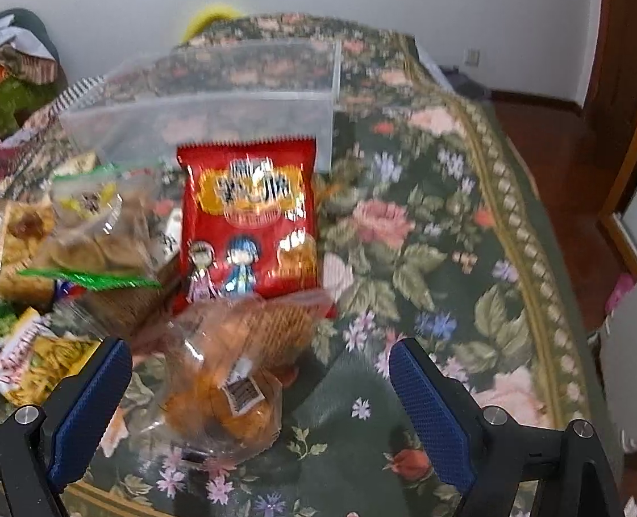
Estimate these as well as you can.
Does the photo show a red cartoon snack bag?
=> yes
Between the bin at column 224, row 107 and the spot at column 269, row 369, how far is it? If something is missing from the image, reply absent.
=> 7.0 inches
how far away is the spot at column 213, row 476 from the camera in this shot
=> 5.6 inches
